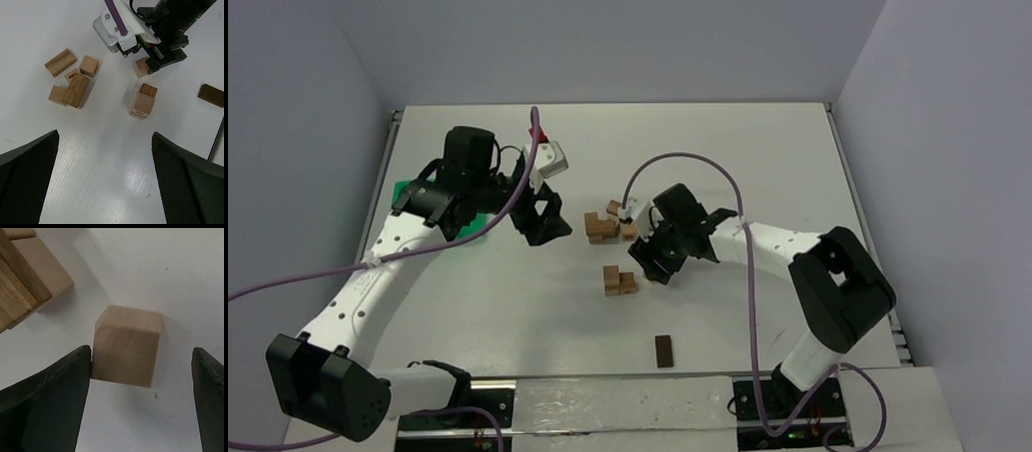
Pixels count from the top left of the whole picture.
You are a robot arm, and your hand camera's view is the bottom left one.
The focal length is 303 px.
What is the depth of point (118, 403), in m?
0.18
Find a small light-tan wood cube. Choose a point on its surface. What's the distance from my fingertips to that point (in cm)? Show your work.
Where the fingertips would meet: at (140, 353), depth ~ 14.9 cm
Small light-tan wood cube: at (127, 344), depth ~ 13.9 cm
Ahead = object depth - fingertip depth = 13.9 - 14.9 = -1.0 cm
Right of the fingertips ~ -0.5 cm
Down from the fingertips ~ -0.5 cm
Straight-line distance = sqrt(ahead**2 + right**2 + down**2) = sqrt((-1.0)**2 + (-0.5)**2 + (-0.5)**2) = 1.2 cm
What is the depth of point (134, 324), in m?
0.14
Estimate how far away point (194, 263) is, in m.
0.15
